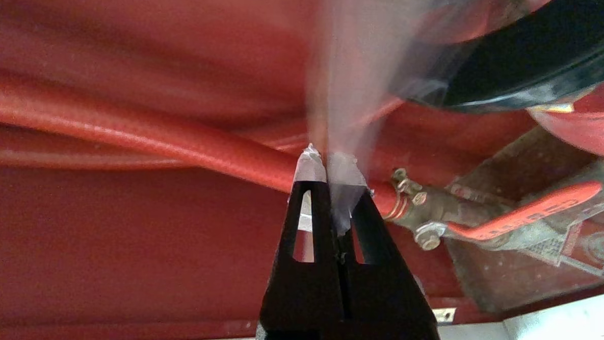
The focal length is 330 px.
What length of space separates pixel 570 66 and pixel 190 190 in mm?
223

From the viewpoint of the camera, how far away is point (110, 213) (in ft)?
0.68

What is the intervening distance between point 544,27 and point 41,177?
0.841 feet

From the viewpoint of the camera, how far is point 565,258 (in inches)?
10.76

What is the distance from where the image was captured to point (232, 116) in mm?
236

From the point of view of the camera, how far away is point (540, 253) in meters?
0.29

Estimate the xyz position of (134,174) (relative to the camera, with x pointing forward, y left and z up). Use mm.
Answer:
(228, 118, -3)

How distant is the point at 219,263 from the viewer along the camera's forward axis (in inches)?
8.76

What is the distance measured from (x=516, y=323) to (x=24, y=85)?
384mm

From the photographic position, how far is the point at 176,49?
7.38 inches

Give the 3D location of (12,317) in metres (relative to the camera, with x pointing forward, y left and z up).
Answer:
(0.156, 0.141, -0.072)

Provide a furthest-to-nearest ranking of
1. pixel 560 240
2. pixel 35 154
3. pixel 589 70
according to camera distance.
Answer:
pixel 560 240, pixel 35 154, pixel 589 70

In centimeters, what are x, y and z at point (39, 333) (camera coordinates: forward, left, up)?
(15.7, 12.9, -8.0)

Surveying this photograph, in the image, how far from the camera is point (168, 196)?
233 millimetres

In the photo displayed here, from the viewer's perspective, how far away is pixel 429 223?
208 millimetres

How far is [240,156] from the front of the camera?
173 millimetres

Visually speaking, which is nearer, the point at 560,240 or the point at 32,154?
the point at 32,154

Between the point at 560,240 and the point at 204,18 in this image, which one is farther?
the point at 560,240

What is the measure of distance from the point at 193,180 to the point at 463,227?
0.19 meters

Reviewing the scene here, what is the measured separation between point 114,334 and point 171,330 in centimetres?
2.9

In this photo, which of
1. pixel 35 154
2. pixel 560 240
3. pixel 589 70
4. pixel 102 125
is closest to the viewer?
pixel 589 70

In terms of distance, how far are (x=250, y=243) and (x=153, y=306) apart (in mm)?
75

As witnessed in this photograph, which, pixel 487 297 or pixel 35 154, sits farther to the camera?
pixel 487 297
